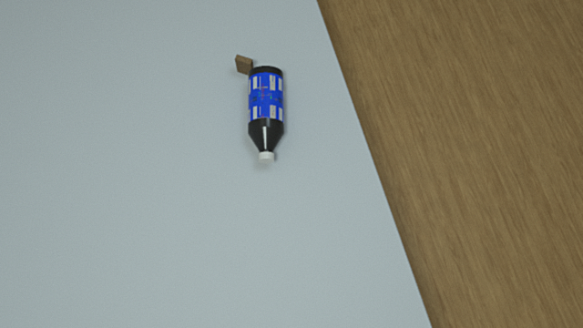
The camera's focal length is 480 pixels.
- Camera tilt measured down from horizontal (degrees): 73
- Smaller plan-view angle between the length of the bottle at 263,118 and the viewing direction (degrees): 1
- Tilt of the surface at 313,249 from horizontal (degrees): 0
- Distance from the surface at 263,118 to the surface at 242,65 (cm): 14
